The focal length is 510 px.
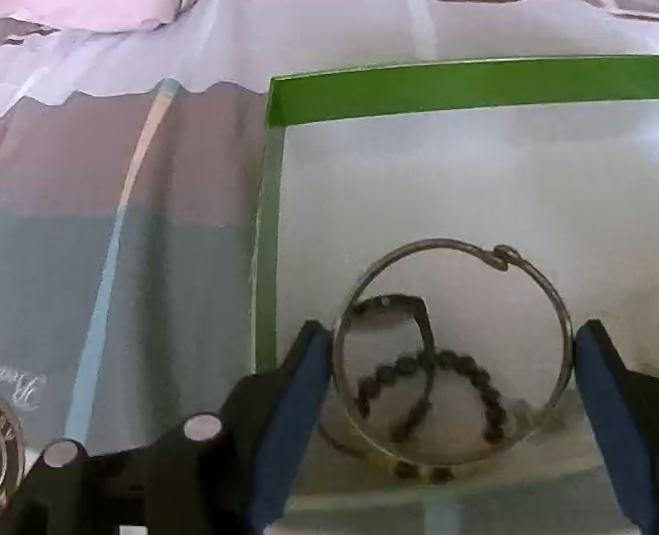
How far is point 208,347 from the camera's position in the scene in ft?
0.87

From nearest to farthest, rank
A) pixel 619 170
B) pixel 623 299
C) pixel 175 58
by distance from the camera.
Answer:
1. pixel 623 299
2. pixel 619 170
3. pixel 175 58

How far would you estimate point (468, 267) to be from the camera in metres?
0.27

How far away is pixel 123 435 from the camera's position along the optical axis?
241 millimetres

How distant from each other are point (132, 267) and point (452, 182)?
19.7cm

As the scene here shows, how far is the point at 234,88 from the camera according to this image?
36.7 cm

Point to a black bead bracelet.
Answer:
[443, 395]

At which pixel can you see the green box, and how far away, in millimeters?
[493, 91], 262 millimeters

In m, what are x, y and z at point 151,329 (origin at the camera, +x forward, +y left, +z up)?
(0.271, 0.100, -0.035)

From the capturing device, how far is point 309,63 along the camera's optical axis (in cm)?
37.3

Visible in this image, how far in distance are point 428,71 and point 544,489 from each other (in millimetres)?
217

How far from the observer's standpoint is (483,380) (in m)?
0.23

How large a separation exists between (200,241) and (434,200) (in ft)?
0.46

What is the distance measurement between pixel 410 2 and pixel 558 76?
0.644ft

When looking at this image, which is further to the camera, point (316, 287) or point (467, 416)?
point (316, 287)

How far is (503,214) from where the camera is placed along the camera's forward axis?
11.01 inches

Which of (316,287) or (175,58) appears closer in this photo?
(316,287)

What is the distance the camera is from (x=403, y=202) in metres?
0.29

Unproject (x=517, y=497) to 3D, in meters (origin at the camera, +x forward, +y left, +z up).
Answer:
(0.205, -0.078, -0.107)

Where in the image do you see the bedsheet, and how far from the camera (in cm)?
[119, 187], 33.3 cm
